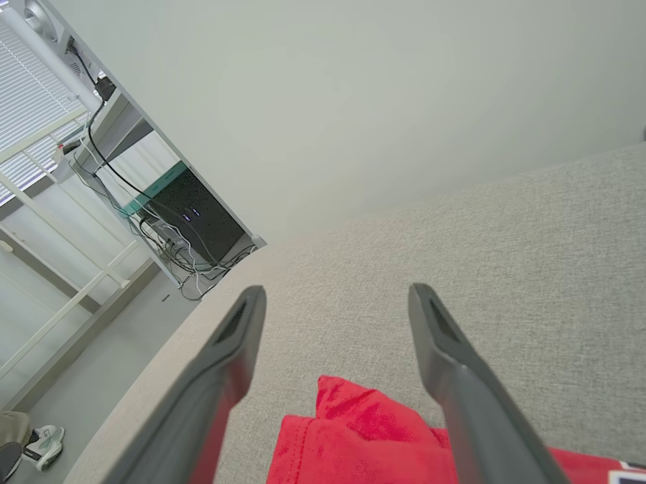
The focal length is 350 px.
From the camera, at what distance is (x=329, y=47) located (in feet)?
2.05

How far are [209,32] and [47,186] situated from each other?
1946 mm

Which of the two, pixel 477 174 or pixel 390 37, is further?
pixel 477 174

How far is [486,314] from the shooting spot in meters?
0.22

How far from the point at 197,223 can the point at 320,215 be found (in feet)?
2.83

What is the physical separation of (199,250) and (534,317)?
156.8 cm

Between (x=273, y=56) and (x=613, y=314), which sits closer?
(x=613, y=314)

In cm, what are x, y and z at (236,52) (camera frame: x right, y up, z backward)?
(-16.9, 36.8, -71.1)

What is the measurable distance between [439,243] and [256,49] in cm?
57.3

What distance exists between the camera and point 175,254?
1.70 m

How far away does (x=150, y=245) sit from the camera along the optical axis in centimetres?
167.7

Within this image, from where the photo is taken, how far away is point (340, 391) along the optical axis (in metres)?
0.19

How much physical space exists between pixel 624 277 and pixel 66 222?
2.56m

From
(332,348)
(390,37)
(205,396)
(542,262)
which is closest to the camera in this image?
(205,396)

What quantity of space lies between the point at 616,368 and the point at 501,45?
1.660ft

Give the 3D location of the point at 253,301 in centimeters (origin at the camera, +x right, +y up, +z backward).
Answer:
(-1.9, -1.6, -9.6)

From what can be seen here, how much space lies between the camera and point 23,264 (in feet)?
6.53

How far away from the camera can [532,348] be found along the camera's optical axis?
0.595 ft

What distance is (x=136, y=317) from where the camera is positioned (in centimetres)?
199.1

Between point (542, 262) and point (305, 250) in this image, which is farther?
point (305, 250)

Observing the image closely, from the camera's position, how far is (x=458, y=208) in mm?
347

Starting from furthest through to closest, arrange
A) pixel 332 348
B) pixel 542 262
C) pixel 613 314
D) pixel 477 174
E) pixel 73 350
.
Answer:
pixel 73 350 > pixel 477 174 > pixel 332 348 > pixel 542 262 > pixel 613 314

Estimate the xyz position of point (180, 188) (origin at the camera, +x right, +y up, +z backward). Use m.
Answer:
(-0.623, 0.232, -1.575)
